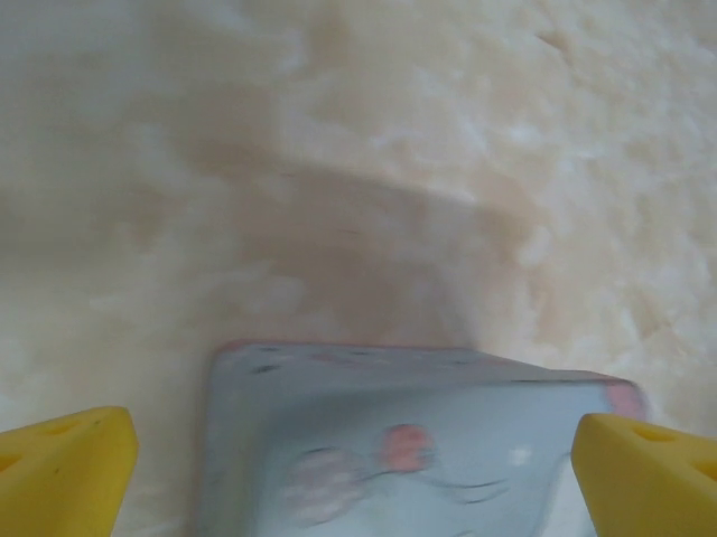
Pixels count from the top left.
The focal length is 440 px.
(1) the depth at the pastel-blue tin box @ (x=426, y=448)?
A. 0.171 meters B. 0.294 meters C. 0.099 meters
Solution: C
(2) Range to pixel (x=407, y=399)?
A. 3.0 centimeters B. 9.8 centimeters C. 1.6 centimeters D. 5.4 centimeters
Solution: B
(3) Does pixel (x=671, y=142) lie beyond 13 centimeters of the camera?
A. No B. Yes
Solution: B
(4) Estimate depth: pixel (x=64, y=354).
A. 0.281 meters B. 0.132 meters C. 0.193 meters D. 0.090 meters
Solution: B
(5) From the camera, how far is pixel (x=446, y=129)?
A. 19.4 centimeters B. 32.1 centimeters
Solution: A
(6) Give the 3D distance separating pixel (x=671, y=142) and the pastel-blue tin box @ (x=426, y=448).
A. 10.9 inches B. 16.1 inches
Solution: A
